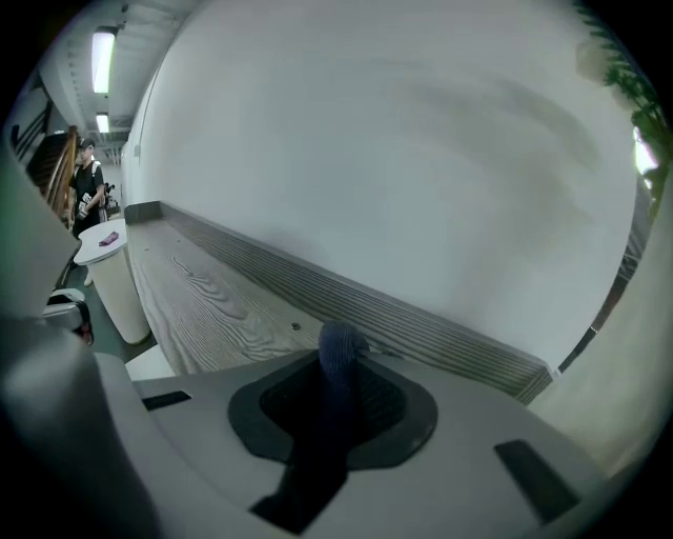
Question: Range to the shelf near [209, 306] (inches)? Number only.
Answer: 5.5

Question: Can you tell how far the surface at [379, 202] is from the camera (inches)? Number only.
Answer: 4.5

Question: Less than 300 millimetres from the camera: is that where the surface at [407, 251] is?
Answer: yes

